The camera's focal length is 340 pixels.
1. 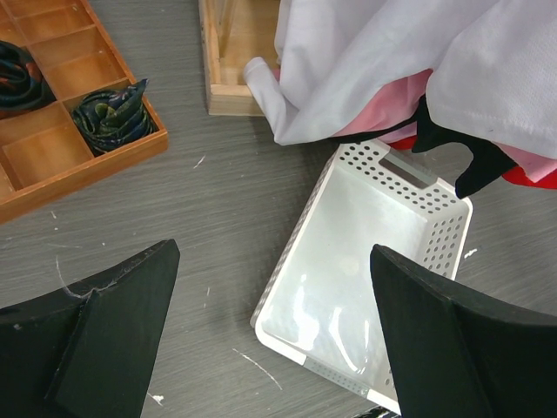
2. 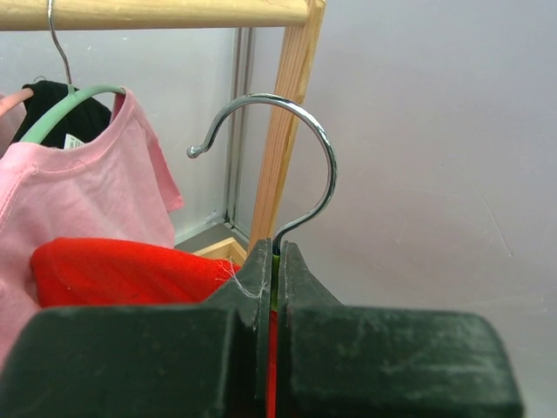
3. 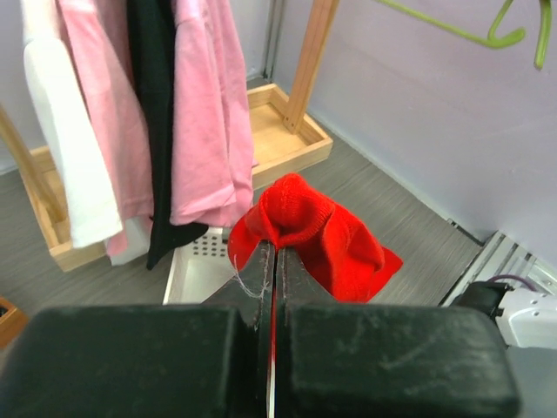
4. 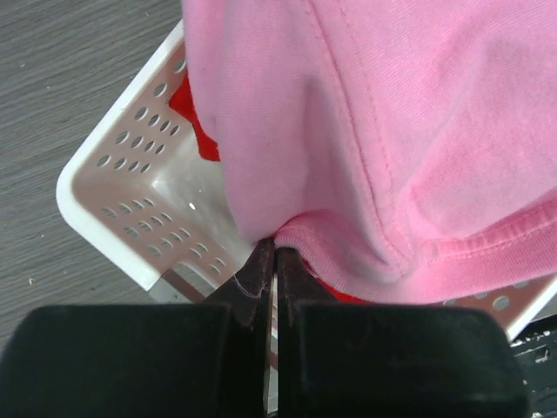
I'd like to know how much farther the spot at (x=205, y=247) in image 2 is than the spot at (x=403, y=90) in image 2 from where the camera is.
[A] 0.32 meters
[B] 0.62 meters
A
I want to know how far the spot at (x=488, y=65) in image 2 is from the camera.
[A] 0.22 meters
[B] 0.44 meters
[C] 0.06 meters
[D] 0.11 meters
B
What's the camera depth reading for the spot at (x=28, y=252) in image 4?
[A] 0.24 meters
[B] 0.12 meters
A
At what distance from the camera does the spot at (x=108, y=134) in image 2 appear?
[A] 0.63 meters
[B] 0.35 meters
B
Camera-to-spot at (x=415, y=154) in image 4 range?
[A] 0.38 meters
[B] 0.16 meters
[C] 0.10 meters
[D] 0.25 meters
C
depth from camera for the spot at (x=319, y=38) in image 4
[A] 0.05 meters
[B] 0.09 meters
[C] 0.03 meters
B
